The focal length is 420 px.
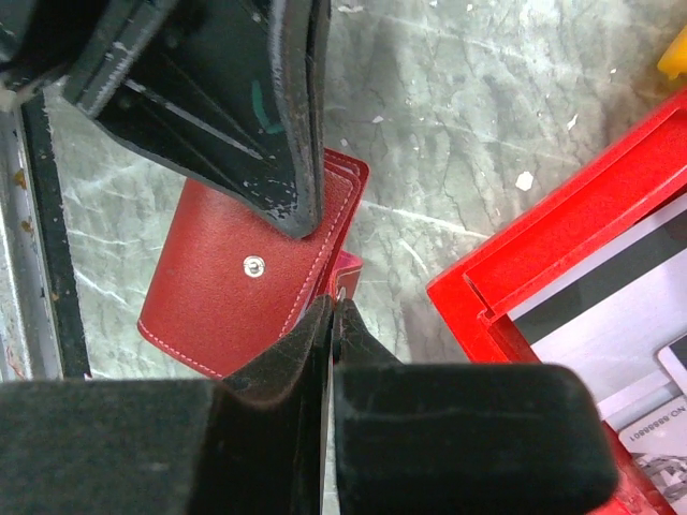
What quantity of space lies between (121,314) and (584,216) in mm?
214

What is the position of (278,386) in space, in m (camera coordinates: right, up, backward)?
(-0.013, -0.024, -0.075)

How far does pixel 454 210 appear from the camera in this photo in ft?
0.608

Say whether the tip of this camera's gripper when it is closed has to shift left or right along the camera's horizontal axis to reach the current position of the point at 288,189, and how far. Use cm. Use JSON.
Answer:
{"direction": "left", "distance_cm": 1.8}

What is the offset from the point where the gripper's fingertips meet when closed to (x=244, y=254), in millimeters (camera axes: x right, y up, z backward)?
(-41, 17, -25)

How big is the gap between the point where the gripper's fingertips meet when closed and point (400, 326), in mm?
55

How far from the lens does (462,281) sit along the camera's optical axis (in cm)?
15.3

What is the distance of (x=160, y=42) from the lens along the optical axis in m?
0.110

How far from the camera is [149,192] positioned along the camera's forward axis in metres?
0.204

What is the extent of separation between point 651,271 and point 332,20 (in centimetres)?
16.8

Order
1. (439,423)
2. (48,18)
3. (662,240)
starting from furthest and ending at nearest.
(662,240) → (48,18) → (439,423)

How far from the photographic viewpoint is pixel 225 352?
7.05 inches

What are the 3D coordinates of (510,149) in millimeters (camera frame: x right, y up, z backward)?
(68, 45, -179)

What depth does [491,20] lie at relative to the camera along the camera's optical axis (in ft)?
0.569

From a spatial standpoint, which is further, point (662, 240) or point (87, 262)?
point (87, 262)

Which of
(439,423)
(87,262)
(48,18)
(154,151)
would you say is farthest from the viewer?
(87,262)

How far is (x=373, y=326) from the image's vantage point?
0.646 ft

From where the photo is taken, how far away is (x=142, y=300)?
0.694 ft

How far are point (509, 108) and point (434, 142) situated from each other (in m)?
0.034

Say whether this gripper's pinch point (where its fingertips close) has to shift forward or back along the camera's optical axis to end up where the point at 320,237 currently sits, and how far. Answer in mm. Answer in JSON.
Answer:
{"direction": "forward", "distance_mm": 21}

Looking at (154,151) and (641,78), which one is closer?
(154,151)

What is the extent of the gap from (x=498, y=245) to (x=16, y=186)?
24.8cm

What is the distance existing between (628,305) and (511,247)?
0.200ft

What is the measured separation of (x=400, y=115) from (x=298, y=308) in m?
0.094

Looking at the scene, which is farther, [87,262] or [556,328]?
[87,262]

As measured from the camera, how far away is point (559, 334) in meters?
0.173

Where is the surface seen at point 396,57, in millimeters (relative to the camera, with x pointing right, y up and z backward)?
(19, 85, -180)
